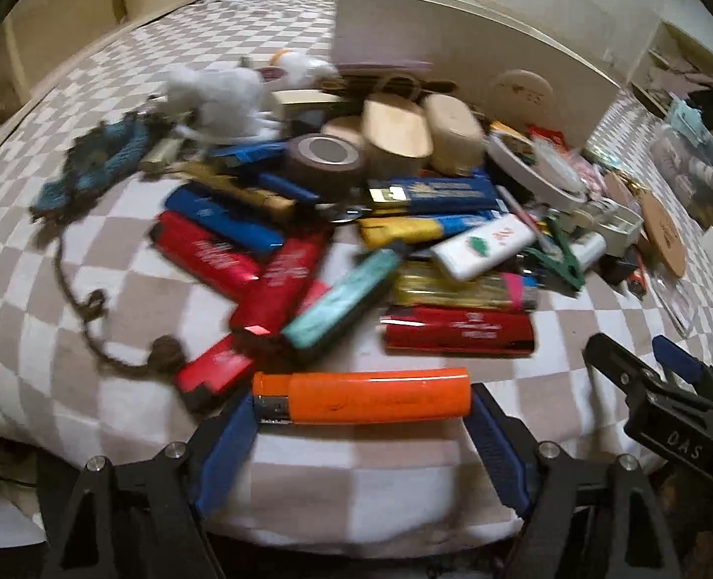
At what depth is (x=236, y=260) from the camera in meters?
0.13

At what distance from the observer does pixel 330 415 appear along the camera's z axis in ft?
0.33

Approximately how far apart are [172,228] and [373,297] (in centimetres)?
10.8

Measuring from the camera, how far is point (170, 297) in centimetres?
12.4

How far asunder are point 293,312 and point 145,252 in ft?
0.30

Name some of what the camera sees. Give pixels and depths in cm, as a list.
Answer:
- bed [312,493]: 9.6 cm
- orange lighter [362,398]: 10.1 cm

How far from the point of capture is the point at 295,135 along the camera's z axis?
0.623ft

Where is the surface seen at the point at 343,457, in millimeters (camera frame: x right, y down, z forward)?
(-5, 64, 104)

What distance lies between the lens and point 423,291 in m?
0.14

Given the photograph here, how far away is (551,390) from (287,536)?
143 millimetres

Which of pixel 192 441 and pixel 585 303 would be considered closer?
pixel 192 441

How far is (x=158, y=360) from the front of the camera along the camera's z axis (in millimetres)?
100

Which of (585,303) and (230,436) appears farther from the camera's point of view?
(585,303)

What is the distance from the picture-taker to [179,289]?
12.7cm

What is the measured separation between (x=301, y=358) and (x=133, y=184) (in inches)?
6.58

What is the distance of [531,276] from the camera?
159 mm

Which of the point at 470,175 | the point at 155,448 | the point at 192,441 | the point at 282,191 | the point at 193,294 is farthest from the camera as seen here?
the point at 470,175

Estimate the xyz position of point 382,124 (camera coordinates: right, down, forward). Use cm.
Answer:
(1.5, -10.1, 16.6)
